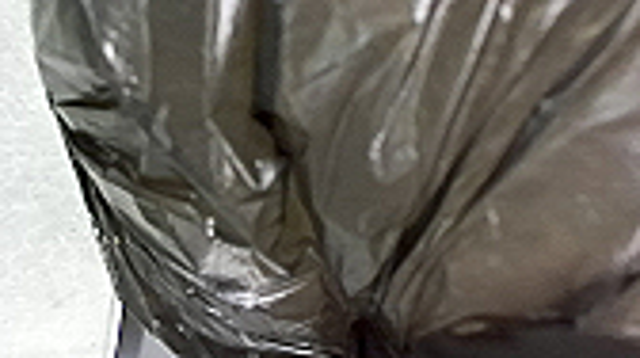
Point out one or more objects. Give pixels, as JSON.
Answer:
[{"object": "trash bag", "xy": [409, 123]}]

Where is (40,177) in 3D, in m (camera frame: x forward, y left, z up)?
(0.504, 0.409, 0.003)

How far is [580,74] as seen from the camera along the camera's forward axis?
74 mm

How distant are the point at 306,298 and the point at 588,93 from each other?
109 mm

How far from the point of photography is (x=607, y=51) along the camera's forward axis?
0.071m

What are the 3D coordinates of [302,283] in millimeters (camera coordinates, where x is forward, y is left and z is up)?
(133, 7, -40)

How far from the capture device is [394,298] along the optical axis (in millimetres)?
130

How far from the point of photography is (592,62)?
0.238ft

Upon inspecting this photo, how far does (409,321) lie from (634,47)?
107 mm

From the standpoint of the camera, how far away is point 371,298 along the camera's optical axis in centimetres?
13.3

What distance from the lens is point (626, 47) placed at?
0.237 feet

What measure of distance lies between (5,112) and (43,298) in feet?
0.928

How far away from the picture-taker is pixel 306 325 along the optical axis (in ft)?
0.459

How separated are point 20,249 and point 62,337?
0.511ft

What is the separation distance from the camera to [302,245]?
0.130 m
